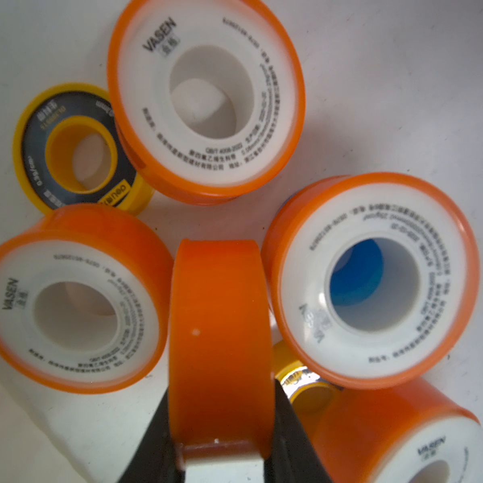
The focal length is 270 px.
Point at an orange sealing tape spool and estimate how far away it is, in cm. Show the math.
Pixel: (221, 378)
Opposite edges: (169, 351), (271, 351)
Apparent size = 271 - 169 = 102 px
True size ≈ 2.6 cm
Depth = focal length * true size / apparent size = 270 * 2.6 / 102 = 6.9 cm
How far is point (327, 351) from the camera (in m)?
0.094
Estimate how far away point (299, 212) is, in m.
0.089
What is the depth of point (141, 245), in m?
0.105
